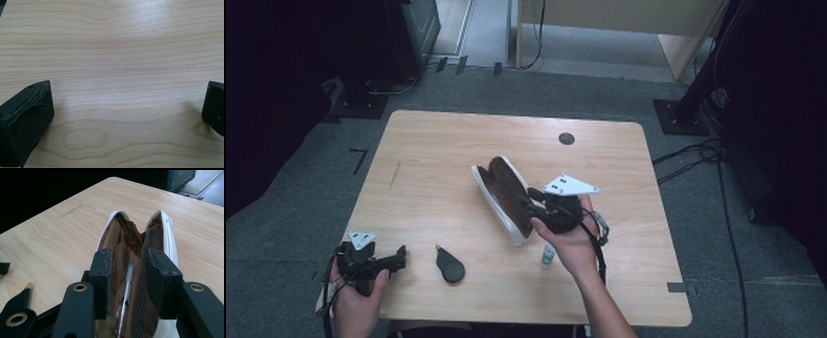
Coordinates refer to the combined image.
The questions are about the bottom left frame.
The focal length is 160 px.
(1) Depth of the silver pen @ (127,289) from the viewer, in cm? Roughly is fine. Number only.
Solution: 26
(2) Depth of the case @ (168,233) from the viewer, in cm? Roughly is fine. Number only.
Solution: 20
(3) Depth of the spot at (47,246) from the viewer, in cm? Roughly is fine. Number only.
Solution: 37
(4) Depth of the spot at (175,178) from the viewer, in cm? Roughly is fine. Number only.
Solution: 150
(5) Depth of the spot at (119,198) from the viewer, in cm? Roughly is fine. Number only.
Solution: 49
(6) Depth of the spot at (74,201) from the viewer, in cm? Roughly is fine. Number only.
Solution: 51
